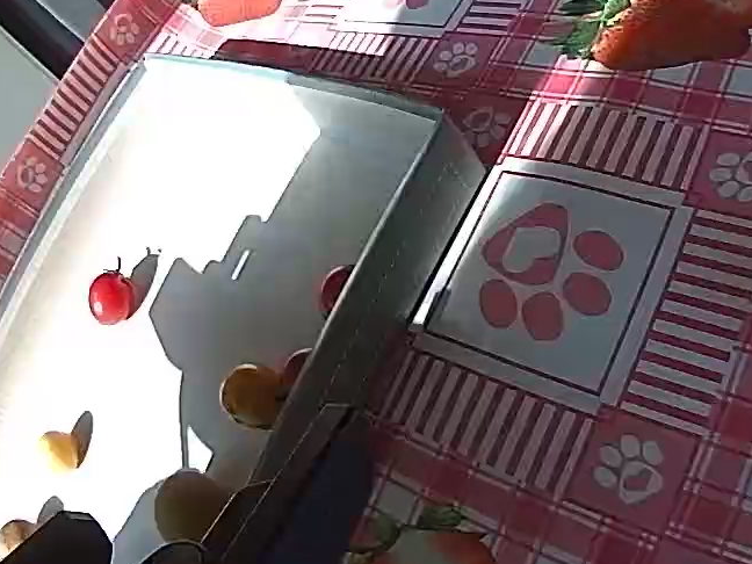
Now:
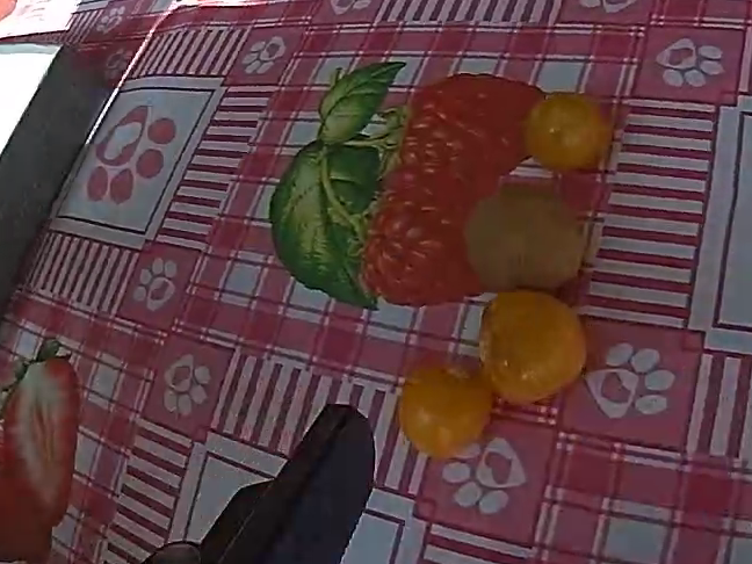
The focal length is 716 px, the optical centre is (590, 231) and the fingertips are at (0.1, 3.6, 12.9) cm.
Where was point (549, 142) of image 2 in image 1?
out of view
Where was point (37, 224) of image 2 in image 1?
[396, 338]
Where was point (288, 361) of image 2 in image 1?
out of view
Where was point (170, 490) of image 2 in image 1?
out of view
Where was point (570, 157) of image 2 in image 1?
out of view
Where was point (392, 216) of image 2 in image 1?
out of view
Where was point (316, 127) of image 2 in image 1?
out of view
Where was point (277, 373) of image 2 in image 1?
out of view
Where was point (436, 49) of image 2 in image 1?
out of view
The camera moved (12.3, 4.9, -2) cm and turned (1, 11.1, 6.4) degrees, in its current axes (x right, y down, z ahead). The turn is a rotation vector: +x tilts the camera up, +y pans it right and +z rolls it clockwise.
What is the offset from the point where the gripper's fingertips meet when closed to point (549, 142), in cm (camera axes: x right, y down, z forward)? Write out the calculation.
Match in image 1: out of view, so can't triangulate
Depth by eye ≈ 17.9 cm
Right of the camera = (x - centre x) * depth / focal length = (549 - 590) * 17.9 / 716 = -1.0 cm
Down from the camera = (y - centre y) * depth / focal length = (142 - 231) * 17.9 / 716 = -2.2 cm
From the fingertips = (right, down, depth) - fingertips = (-1.0, -2.2, 17.9) - (0.1, 3.6, 12.9) = (-1.1, -5.8, 5.0) cm
Is that point where the fingertips would close? no
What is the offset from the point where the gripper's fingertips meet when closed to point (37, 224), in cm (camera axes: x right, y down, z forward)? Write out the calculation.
Match in image 1: (396, 338)
Lens distortion: too large to triangulate
Depth by eye ≈ 22.4 cm
Right of the camera ≈ -22.2 cm
Down from the camera ≈ -0.3 cm
From the fingertips = (right, down, depth) - fingertips = (-22.2, -0.3, 22.4) - (0.1, 3.6, 12.9) = (-22.3, -3.9, 9.5) cm
Is that point where the fingertips would close? no
